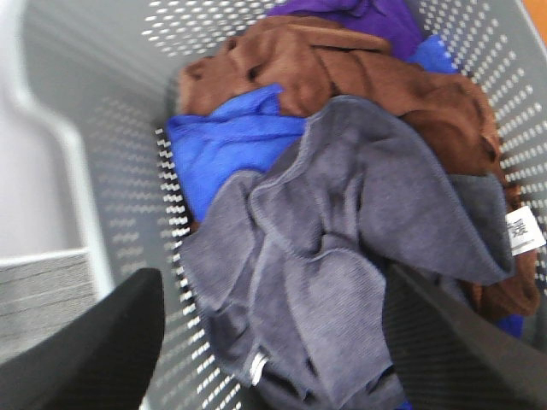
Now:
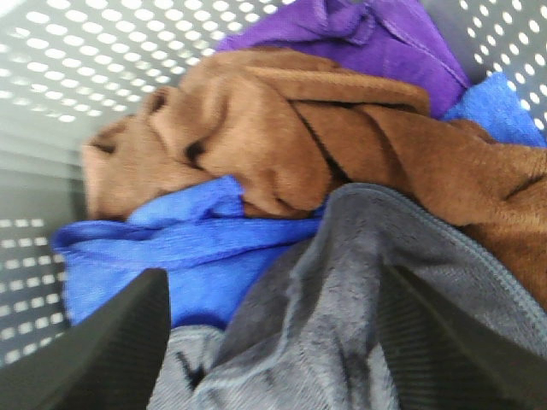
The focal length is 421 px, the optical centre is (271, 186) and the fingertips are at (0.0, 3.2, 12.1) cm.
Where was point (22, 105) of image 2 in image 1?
[153, 40]
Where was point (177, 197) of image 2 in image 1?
[242, 98]
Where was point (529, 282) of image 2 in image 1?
[431, 143]
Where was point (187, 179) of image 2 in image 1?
[249, 87]
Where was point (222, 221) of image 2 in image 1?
[266, 116]
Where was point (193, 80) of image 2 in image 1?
[253, 32]
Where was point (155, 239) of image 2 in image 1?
[228, 122]
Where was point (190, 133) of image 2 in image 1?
[252, 61]
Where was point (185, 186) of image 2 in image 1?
[248, 91]
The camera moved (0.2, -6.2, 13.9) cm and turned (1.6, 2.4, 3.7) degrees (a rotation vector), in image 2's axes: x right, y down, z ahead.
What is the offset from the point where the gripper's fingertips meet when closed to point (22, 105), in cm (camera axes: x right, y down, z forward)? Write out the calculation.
Same point in image 1: (153, 40)
Lens distortion: small
With the camera's turn undone = (153, 40) rotated by (-1.6, -2.4, -3.7) degrees = (126, 60)
Shift in x = 126 − 22 = 104 px
Pixels from centre = 126 − 271 = -145 px
Depth = (focal length × move right − pixels from centre × move ahead) / shift = (421 × 0.2 − (-145) × 13.9) / 104 = (84.2 − (-2015.5)) / 104 = 2099.7 / 104 = 20.2 cm
Right of the camera ≈ -11.8 cm
Down from the camera ≈ -3.8 cm
From the fingertips = (right, down, depth) − fingertips = (-11.8, -3.8, 20.2) − (0.0, 3.2, 12.1) = (-11.8, -7.0, 8.1) cm
If I closed now, would that point be between the fingertips? no
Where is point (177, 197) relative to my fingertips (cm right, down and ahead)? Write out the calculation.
Same point in image 1: (242, 98)
Lens distortion: small
With the camera's turn undone = (242, 98) rotated by (-1.6, -2.4, -3.7) degrees = (219, 112)
Shift in y = 112 − 197 = -85 px
Pixels from centre = 112 − 186 = -74 px
Depth = (focal length × move down − pixels from centre × move ahead) / shift = (421 × (-6.2) − (-74) × 13.9) / (-85) = (-2610.2 − (-1028.6)) / (-85) = -1581.6 / (-85) = 18.6 cm
Right of the camera = (x − centre x) × depth / focal length = (177 − 271) × 18.6 / 421 = -4.2 cm
Down from the camera = (y − centre y) × depth / focal length = (197 − 186) × 18.6 / 421 = 0.5 cm
From the fingertips = (right, down, depth) − fingertips = (-4.2, 0.5, 18.6) − (0.0, 3.2, 12.1) = (-4.2, -2.7, 6.5) cm
If I closed now, would that point be between the fingertips? no
